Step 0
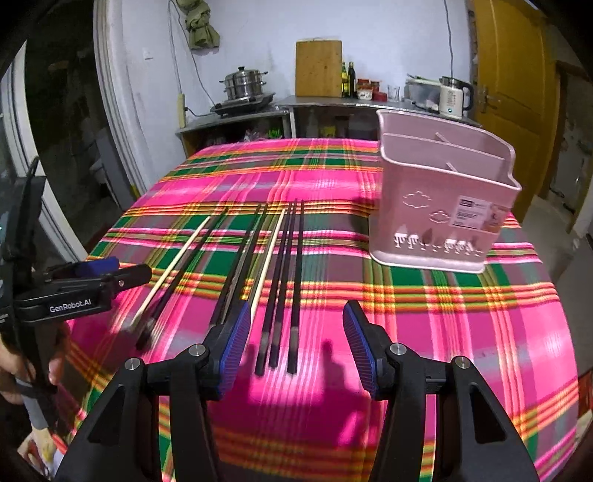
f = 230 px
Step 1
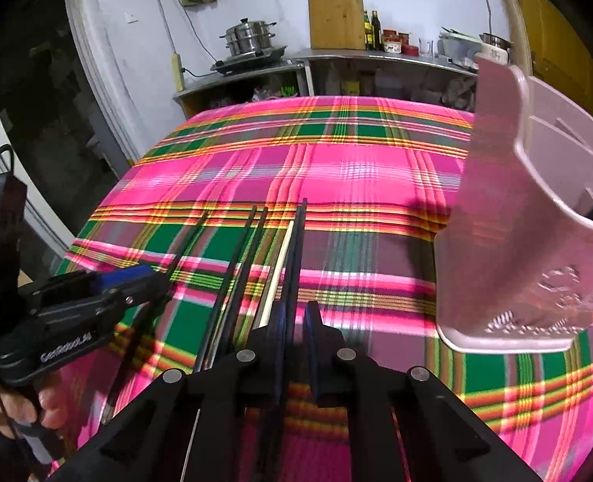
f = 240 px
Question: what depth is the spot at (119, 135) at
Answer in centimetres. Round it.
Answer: 93 cm

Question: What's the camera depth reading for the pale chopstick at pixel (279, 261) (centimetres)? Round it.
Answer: 17 cm

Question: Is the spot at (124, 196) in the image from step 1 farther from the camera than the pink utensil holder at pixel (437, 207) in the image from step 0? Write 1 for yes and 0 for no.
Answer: 1

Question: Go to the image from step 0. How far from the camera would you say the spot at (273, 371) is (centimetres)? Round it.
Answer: 16 cm

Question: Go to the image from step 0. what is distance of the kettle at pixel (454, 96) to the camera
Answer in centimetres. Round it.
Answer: 78 cm

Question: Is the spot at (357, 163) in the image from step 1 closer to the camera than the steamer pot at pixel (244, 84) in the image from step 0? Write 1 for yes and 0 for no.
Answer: 1

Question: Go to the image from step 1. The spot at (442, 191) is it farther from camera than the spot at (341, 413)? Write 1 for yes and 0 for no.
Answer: 1

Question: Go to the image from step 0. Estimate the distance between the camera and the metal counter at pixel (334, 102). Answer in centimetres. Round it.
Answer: 105 cm

